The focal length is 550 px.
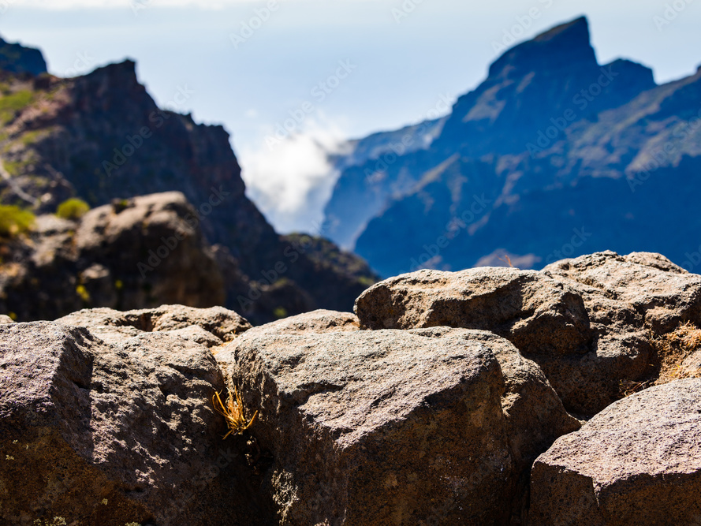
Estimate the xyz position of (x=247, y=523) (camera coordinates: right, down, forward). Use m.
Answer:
(-0.79, 1.99, 4.21)

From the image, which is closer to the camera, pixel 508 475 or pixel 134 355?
pixel 508 475

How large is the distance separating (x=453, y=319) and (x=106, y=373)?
10.2 ft

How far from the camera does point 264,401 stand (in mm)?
4307

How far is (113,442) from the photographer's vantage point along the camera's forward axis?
3822 mm

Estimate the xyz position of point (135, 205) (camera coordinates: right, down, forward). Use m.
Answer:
(-16.95, -4.53, 43.48)

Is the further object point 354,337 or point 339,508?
point 354,337

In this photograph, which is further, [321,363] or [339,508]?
[321,363]

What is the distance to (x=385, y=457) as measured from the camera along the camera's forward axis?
3.62 meters

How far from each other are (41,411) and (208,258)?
45.7 meters

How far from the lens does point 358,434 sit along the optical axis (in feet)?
12.0

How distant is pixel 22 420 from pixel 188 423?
1.24 meters

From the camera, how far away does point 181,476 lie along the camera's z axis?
4074mm

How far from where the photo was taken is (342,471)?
3633 millimetres

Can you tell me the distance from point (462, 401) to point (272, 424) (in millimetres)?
1478

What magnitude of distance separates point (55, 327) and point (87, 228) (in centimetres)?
4165

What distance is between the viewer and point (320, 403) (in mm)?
3965

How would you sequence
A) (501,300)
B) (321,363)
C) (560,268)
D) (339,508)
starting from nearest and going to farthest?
1. (339,508)
2. (321,363)
3. (501,300)
4. (560,268)

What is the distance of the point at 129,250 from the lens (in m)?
41.0

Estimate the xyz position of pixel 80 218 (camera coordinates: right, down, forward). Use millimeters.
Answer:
(-21788, -3624, 44647)

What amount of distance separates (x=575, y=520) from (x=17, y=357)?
3.90 meters

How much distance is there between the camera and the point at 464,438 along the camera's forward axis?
375 centimetres

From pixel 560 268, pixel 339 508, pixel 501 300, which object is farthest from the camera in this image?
pixel 560 268
